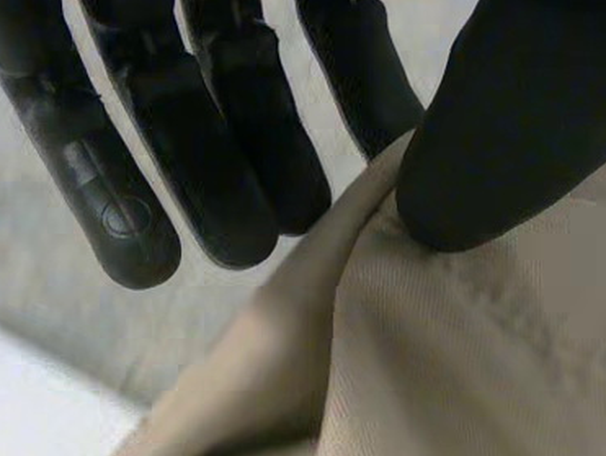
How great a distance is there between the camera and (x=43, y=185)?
0.512m

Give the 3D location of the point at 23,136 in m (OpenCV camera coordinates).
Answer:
(-0.218, -0.071, 0.506)

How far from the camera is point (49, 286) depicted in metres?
0.525

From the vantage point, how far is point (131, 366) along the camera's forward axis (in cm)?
54.2

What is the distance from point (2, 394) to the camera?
439mm

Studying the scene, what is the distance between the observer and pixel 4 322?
522mm

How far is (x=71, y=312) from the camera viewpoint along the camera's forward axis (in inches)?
20.85

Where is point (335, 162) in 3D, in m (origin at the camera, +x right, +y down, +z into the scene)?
(0.028, -0.054, 0.543)

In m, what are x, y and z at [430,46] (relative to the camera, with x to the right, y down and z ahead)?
(0.106, -0.150, 0.539)

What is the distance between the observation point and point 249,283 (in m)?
0.547

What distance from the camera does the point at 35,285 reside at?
523 mm

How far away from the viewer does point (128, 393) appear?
1.789 ft

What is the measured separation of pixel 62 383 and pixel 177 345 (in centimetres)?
9.6
